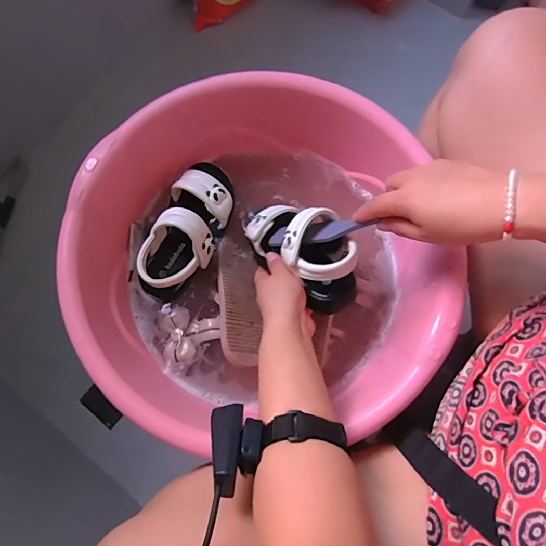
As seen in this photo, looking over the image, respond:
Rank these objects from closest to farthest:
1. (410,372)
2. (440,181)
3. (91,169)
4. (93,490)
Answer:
(440,181) → (410,372) → (91,169) → (93,490)

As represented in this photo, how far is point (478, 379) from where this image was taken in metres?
0.364

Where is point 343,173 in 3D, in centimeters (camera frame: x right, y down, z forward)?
(10.9, -15.3, 58.8)

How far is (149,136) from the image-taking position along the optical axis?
1.645ft

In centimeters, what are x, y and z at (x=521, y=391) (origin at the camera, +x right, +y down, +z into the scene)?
(20.7, 9.9, 31.8)

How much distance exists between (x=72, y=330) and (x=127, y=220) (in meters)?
0.189

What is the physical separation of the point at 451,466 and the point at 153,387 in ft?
1.034

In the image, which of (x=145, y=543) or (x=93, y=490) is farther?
(x=93, y=490)

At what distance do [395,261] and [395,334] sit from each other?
11.6 centimetres

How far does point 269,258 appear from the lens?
502mm

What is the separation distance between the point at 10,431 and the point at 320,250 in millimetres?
665

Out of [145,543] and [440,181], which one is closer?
[145,543]

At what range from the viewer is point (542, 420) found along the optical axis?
0.282 meters

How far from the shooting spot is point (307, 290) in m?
0.469

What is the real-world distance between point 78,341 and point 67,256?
96 mm

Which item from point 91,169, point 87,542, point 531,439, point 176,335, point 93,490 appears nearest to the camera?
point 531,439

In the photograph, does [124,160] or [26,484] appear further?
[26,484]

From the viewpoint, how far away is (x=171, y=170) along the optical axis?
0.565m

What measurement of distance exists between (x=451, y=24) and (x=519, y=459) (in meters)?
1.194

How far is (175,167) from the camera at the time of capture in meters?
0.567

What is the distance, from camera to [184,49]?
1.135m

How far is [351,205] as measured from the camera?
0.587 metres

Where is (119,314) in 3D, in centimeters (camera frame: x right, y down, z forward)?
(-19.8, 5.3, 49.2)
